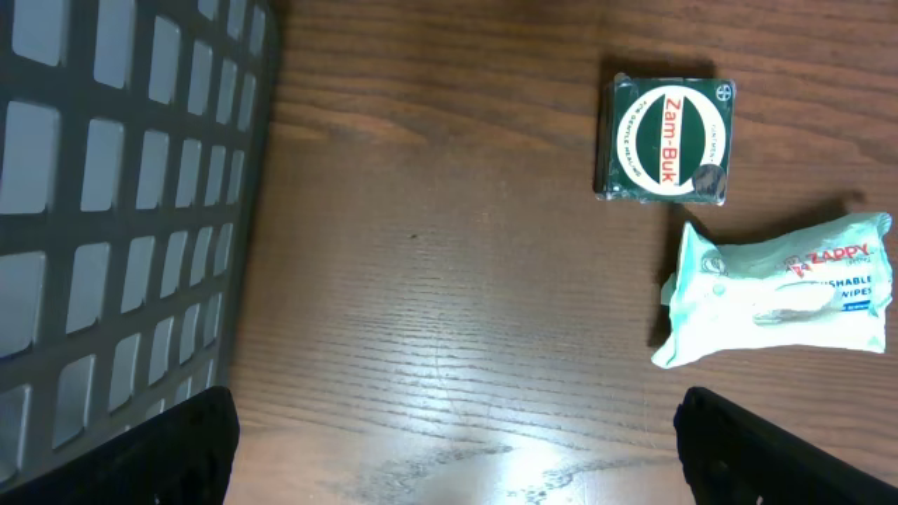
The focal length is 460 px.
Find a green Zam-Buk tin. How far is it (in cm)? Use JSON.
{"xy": [665, 117], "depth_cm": 23.2}
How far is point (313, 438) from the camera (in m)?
0.287
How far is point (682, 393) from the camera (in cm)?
27.0
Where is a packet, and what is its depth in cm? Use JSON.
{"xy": [790, 289], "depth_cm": 22.5}
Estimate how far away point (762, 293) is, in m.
0.226
